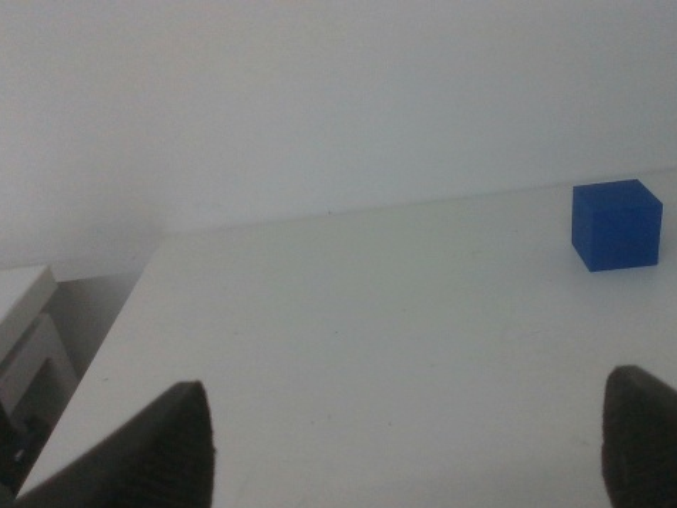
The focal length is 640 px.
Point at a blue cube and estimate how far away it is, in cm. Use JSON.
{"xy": [615, 207], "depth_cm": 47.3}
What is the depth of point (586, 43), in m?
0.595
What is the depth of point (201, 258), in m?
0.615
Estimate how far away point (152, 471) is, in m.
0.093
